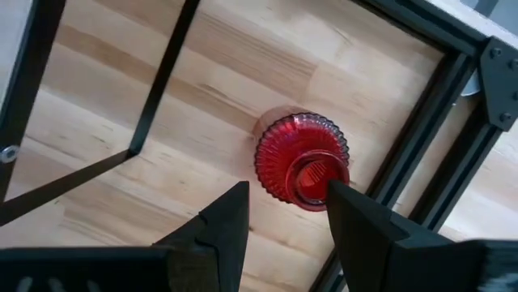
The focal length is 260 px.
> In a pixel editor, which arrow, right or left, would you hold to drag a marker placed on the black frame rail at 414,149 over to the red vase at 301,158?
left
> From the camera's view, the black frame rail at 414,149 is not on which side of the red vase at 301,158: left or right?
left
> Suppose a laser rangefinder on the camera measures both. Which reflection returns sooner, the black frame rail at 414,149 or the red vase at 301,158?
the red vase
